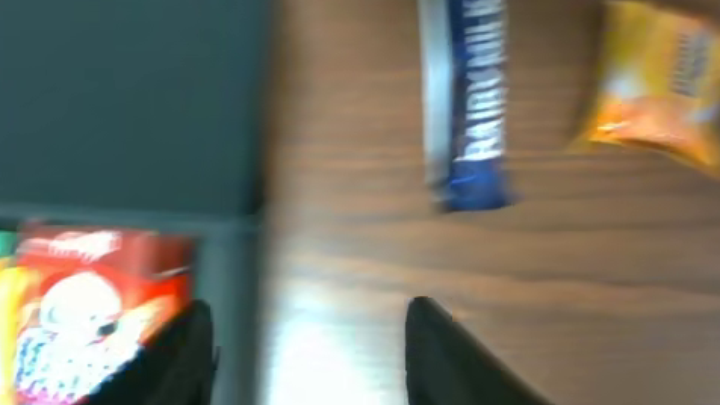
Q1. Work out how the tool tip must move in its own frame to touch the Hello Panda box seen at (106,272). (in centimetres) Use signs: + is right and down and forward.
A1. [-8.6, +6.3, +10.0]

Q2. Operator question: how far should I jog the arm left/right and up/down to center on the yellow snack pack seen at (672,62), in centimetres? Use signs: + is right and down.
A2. [+15.9, -2.1]

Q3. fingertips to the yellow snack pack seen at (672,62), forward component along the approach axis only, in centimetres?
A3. 13.8

